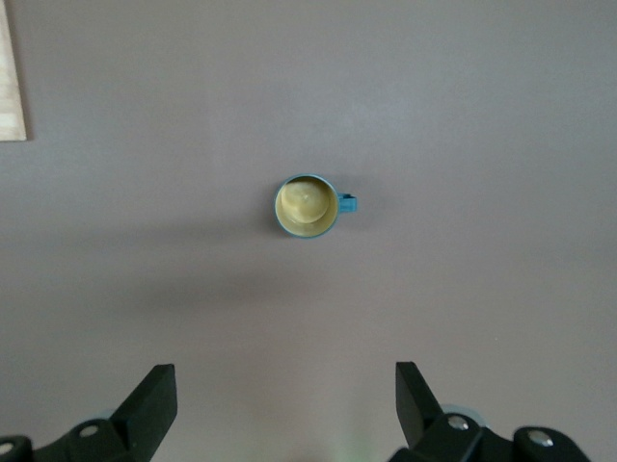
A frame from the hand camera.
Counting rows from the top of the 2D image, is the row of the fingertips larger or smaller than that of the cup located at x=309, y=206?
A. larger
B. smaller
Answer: A.
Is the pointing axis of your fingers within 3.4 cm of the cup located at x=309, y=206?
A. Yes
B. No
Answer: B.
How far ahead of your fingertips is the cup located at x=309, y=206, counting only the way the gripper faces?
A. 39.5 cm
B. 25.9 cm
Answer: A.
